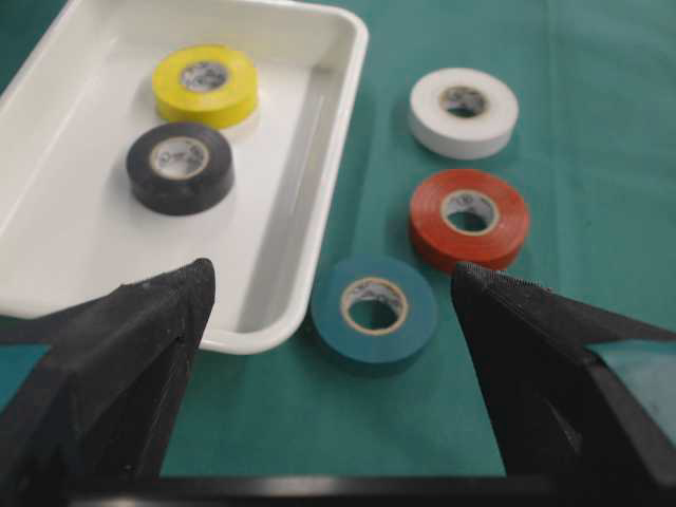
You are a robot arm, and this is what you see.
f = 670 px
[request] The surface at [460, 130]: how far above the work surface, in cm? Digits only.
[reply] 1.8
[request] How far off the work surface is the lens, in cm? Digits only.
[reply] 33.4
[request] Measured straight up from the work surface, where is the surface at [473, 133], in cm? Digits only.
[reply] 1.8
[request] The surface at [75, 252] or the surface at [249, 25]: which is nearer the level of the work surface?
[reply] surface at [75, 252]
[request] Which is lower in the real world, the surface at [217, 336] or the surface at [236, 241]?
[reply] surface at [236, 241]
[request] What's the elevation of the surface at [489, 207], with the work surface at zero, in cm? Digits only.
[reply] 1.5
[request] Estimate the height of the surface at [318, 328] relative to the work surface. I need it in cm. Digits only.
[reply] 1.9
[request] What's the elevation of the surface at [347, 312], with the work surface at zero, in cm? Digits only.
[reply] 1.7
